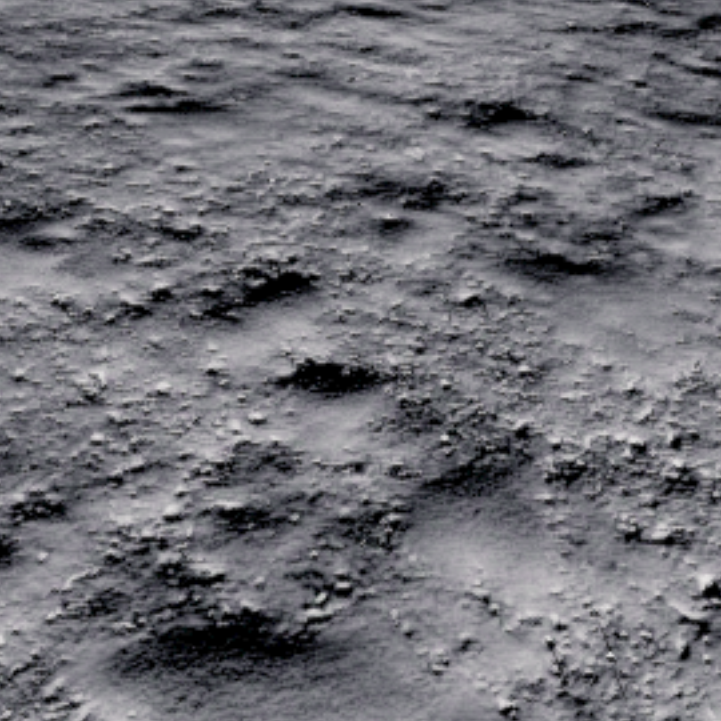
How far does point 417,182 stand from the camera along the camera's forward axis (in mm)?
7879

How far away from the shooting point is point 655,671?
4540 mm

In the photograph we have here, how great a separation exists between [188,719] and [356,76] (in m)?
7.31

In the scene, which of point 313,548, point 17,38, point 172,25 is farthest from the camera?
point 172,25

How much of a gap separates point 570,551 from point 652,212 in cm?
419

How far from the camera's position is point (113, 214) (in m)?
7.02

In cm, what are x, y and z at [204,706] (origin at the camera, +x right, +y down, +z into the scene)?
(-70, 154, 422)

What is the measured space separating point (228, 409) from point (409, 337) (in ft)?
4.81

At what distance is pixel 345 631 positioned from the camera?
4.55 m

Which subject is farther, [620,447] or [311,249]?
[311,249]

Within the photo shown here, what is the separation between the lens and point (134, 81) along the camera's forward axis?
8883 mm

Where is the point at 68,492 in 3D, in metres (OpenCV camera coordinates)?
(-1.61, 0.69, 5.00)

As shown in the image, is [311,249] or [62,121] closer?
[311,249]

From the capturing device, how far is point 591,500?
5305 millimetres

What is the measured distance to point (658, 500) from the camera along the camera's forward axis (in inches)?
211

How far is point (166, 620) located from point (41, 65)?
6.75 meters

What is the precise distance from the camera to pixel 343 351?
19.9 ft

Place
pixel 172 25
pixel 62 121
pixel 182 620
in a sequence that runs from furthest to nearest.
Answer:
pixel 172 25, pixel 62 121, pixel 182 620

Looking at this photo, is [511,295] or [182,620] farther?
[511,295]

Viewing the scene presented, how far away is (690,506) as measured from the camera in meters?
5.35

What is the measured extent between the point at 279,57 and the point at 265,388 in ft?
18.0

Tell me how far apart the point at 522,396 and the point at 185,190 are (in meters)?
3.48

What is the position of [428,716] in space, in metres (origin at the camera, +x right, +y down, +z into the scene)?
(0.33, 1.63, 4.28)
